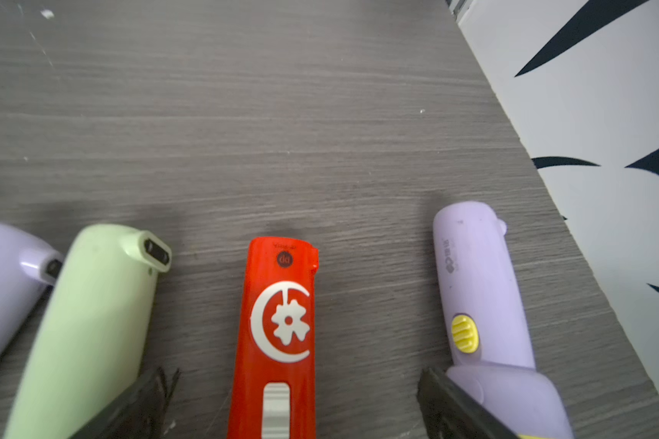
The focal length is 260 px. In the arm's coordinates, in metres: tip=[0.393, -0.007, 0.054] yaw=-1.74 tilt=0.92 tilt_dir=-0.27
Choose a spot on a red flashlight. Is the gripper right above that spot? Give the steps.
Red flashlight: at (273, 396)
Spot straight below the gripper: (298, 377)
Error right in the picture ≈ -0.010 m
Error up in the picture ≈ -0.006 m
Picture right, in the arm's axes = (cos(yaw), sin(yaw)) = (cos(-1.74), sin(-1.74)) = (-0.168, -0.986)
Picture up, in the arm's axes = (-sin(yaw), cos(yaw)) = (0.986, -0.168)
Move = error right × picture right + error up × picture up = -0.010 × (-0.168, -0.986) + (-0.006) × (0.986, -0.168) = (-0.004, 0.011) m
New position = tip + move = (0.393, -0.007) + (-0.004, 0.011) = (0.389, 0.004) m
Distance to move = √((-0.004)² + 0.011²) = 0.012 m
Lined up (within 0.02 m)? 0.012 < 0.02, so yes
